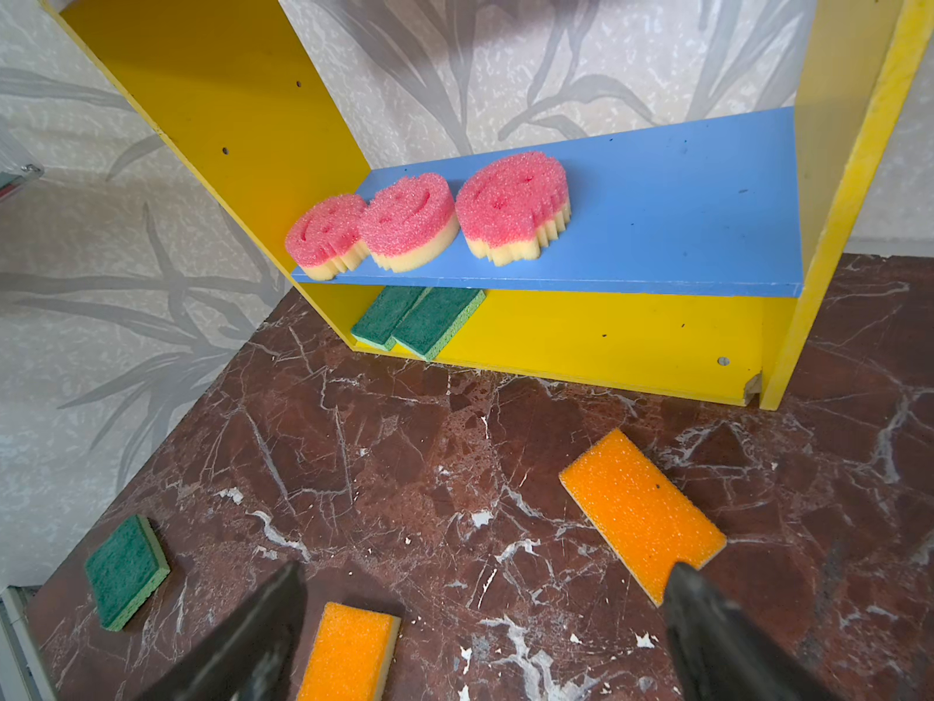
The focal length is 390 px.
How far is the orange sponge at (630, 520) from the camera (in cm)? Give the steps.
Actual size ~ 6.9 cm
Edges: (607, 542), (672, 483)
Apparent size = sqrt((672 - 607)**2 + (542 - 483)**2) = 88 px
Distance = focal length * actual size / apparent size = 390 * 6.9 / 88 = 30.6 cm
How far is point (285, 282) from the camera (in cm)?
80.8
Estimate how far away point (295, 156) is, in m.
0.467
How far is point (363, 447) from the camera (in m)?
0.477
